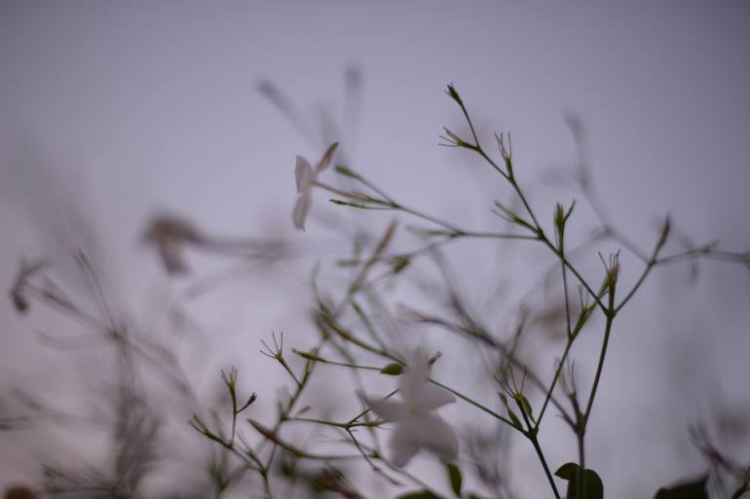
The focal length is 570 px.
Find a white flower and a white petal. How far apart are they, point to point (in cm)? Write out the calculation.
White flower: pixel (416, 415), depth: about 16.6 cm
White petal: pixel (437, 437), depth: about 16.0 cm
Gap in the image plane: about 0.7 cm
Depth gap = 16.6 - 16.0 = 0.6 cm
Straight-line distance = sqrt(gap in the image plane^2 + depth gap^2) = sqrt(0.7^2 + 0.6^2) = 0.9 cm
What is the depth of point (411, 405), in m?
0.167
